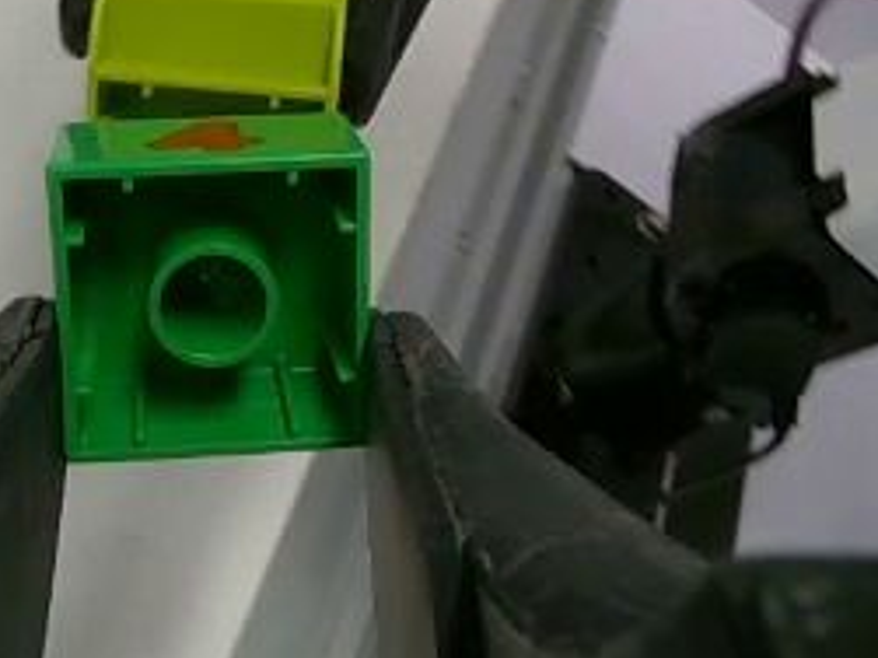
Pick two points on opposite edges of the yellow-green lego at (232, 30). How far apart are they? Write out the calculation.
Actual size ≈ 3.1 cm
Edges: (92, 20), (340, 38)
Size in the image = √((340 − 92)² + (38 − 20)²) = 249 px
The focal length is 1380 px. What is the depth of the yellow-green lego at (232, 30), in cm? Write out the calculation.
Distance = focal length × actual size ÷ size in the image = 1380 × 3.1 ÷ 249 = 17.2 cm
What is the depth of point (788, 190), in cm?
41.5
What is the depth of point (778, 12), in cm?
72.4
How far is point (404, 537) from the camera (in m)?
0.104
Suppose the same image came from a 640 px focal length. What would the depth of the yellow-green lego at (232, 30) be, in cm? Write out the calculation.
Distance = focal length × actual size ÷ size in the image = 640 × 3.1 ÷ 249 = 8.0 cm
